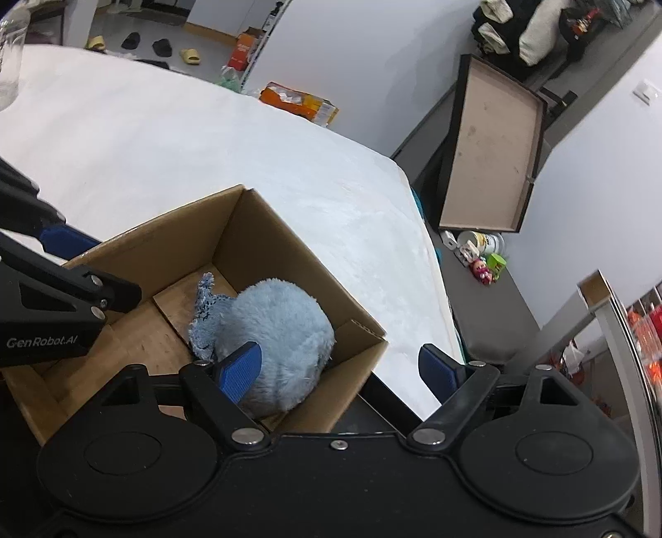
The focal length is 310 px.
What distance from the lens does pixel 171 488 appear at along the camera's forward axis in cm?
3.7

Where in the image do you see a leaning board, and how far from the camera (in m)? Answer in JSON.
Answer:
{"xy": [492, 145], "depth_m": 0.651}

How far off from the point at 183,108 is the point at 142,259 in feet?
1.245

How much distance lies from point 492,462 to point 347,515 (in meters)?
0.028

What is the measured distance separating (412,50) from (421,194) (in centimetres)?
102.5

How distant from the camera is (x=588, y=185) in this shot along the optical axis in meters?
0.667

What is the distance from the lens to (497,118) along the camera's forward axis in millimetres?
618

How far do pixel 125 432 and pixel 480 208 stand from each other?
804 mm

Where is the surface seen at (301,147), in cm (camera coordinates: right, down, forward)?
(-6.7, -22.2, 51.5)

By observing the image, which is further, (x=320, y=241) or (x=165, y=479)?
(x=320, y=241)

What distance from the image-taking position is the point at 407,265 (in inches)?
18.14

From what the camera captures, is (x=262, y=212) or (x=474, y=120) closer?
(x=262, y=212)

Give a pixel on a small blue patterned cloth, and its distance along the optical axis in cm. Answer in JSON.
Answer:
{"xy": [205, 315], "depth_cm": 20.9}

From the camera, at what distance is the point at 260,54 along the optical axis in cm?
116.0

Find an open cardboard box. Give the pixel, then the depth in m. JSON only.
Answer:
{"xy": [232, 224], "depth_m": 0.233}

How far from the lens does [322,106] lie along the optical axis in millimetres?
1309

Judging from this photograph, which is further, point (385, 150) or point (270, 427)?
point (385, 150)

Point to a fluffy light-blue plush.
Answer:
(281, 327)

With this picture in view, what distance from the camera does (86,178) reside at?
24.5 centimetres

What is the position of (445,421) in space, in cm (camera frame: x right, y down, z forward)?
(2.4, 3.3, 6.1)

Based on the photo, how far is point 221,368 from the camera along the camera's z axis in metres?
0.094
